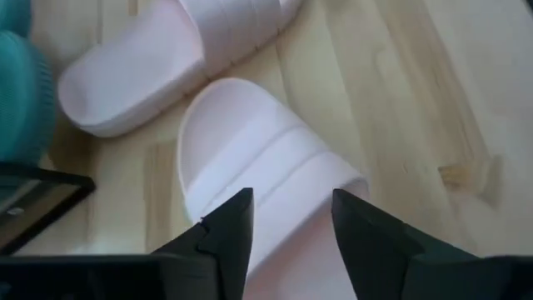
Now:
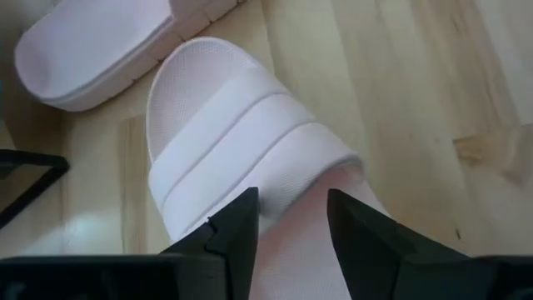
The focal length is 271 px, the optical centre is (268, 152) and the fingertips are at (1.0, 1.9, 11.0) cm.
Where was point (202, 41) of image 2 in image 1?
[231, 82]
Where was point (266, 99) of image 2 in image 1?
[290, 132]
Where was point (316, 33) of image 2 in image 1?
[323, 77]
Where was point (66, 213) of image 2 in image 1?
[91, 231]
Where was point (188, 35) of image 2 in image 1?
[212, 74]
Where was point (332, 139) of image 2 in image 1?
[344, 165]
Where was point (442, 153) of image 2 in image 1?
[430, 179]
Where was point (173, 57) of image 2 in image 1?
[206, 95]
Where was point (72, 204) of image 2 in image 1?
[98, 222]
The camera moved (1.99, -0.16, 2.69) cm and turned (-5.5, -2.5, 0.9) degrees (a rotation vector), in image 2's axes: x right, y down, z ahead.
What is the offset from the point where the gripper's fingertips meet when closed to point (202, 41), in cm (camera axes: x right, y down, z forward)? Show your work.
Same point in image 1: (231, 82)
Lens distortion: small
Corrected for the turn = (231, 82) rotated by (5.5, 2.5, -0.9) degrees = (241, 54)
Parallax in x = 241 − 202 = 39 px
Pixels from centre = 241 − 268 = -27 px
Depth = (focal length × move right − pixels from centre × move ahead) ÷ parallax = (271 × 1.99 − (-27) × 2.69) ÷ 39 = (539.29 − (-72.63)) ÷ 39 = 611.92 ÷ 39 = 15.7 cm
Right of the camera = (x − centre x) × depth ÷ focal length = (202 − 268) × 15.7 ÷ 271 = -3.8 cm
Down from the camera = (y − centre y) × depth ÷ focal length = (41 − 152) × 15.7 ÷ 271 = -6.4 cm
Offset = (right, down, depth) − fingertips = (-3.8, -6.4, 15.7) − (1.0, 1.9, 11.0) = (-4.8, -8.3, 4.7) cm
If I closed now, would that point be between the fingertips? no
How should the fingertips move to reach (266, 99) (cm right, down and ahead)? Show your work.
Same point in image 1: (290, 132)
Lens distortion: small
Corrected for the turn = (290, 132) rotated by (5.5, 2.5, -0.9) degrees = (302, 105)
Parallax in x = 302 − 266 = 36 px
Pixels from centre = 302 − 268 = 34 px
Depth = (focal length × move right − pixels from centre × move ahead) ÷ parallax = (271 × 1.99 − 34 × 2.69) ÷ 36 = (539.29 − 91.46) ÷ 36 = 447.83 ÷ 36 = 12.4 cm
Right of the camera = (x − centre x) × depth ÷ focal length = (266 − 268) × 12.4 ÷ 271 = -0.1 cm
Down from the camera = (y − centre y) × depth ÷ focal length = (99 − 152) × 12.4 ÷ 271 = -2.4 cm
Offset = (right, down, depth) − fingertips = (-0.1, -2.4, 12.4) − (1.0, 1.9, 11.0) = (-1.1, -4.3, 1.4) cm
If I closed now, would that point be between the fingertips? no
